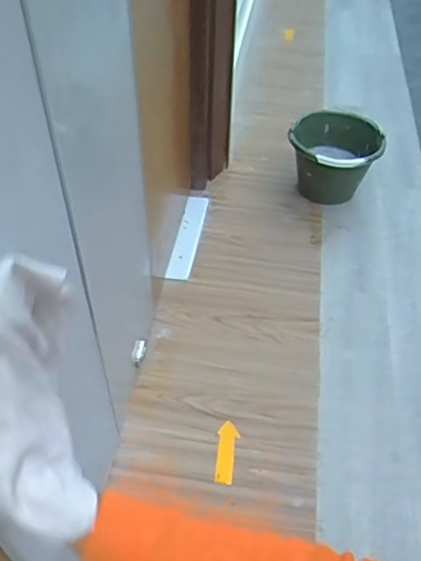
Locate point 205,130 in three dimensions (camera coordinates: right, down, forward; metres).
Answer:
(-0.012, -0.374, 1.340)

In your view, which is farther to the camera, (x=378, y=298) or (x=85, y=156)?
(x=378, y=298)

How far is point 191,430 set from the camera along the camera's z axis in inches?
38.56

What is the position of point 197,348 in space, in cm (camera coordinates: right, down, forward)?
(-2.7, 14.2, 111.5)

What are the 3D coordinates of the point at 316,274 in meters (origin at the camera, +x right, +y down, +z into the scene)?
(0.250, -0.014, 1.257)

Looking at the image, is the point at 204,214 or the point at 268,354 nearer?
the point at 268,354

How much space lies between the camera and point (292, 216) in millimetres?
1390

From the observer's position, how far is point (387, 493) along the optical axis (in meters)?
0.898

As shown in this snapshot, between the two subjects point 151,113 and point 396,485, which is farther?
point 151,113

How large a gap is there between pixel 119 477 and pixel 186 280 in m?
0.486

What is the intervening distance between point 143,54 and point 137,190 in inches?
16.40

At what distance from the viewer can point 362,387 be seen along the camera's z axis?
1050 millimetres

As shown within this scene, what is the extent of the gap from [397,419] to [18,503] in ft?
2.631

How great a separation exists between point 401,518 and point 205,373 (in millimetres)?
431

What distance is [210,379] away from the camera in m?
1.050

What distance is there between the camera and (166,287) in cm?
122.4

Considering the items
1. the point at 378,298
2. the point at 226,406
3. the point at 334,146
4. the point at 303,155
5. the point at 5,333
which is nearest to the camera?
the point at 5,333

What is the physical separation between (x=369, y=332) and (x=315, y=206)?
1.361 feet

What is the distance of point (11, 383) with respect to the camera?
42.0cm

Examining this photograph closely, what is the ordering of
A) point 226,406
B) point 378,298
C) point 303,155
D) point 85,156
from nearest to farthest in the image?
point 85,156 → point 226,406 → point 378,298 → point 303,155

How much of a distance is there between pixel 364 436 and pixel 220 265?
0.511 m

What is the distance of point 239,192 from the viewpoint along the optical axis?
57.34 inches

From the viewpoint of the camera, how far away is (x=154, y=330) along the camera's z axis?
3.694ft
